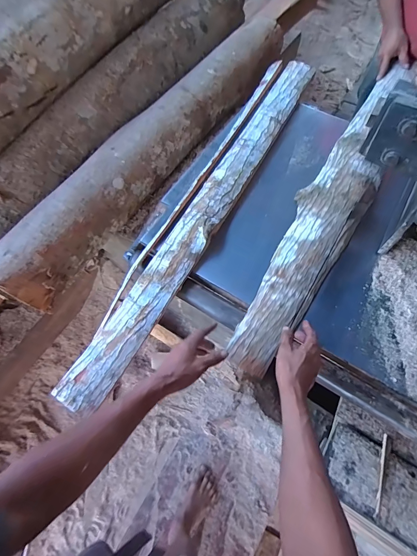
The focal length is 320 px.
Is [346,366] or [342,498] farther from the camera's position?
[342,498]

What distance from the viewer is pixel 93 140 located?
2.815 feet

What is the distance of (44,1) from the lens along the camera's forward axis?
692 mm

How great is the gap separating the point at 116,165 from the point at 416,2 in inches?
39.33

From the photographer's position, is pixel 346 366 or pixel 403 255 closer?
pixel 346 366

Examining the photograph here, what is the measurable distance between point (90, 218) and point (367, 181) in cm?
67.2

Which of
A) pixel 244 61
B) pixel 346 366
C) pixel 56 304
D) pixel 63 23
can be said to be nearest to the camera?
pixel 346 366

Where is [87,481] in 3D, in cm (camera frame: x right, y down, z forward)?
(-15.2, 25.6, 43.1)

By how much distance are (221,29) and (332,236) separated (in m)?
0.841

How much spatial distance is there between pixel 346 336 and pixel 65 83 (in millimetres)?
907

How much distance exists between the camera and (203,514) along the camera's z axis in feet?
3.911

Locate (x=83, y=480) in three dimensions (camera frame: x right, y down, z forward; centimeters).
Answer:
(-15.5, 25.4, 42.9)

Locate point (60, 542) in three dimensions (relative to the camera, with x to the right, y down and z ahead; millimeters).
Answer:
(-503, 904, 1188)

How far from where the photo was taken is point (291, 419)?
48.0 centimetres

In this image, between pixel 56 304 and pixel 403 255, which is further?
pixel 56 304

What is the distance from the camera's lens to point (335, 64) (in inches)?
87.32

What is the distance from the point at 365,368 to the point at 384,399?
0.059 metres

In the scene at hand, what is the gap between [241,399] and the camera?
133.9cm

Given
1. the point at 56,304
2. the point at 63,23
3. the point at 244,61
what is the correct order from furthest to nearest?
the point at 56,304
the point at 244,61
the point at 63,23

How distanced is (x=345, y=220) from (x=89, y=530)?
1.333m

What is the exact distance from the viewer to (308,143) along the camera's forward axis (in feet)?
2.850

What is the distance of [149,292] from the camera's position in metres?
0.683

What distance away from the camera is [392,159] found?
44.8 cm
